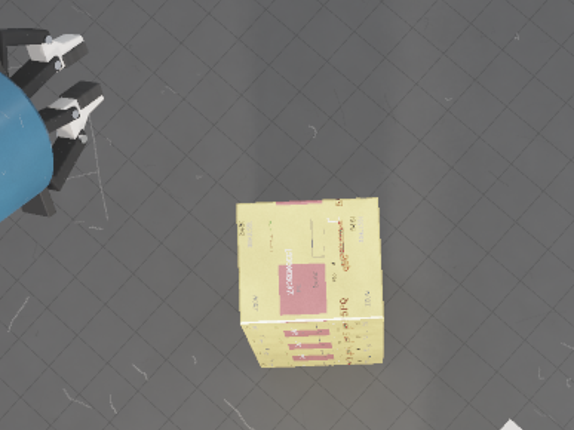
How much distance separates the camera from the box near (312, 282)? 41.8 in
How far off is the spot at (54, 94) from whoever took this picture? 50.9 in
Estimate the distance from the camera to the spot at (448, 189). 50.0 in
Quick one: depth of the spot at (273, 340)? 44.5 in
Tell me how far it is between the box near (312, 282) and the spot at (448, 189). 9.0 in
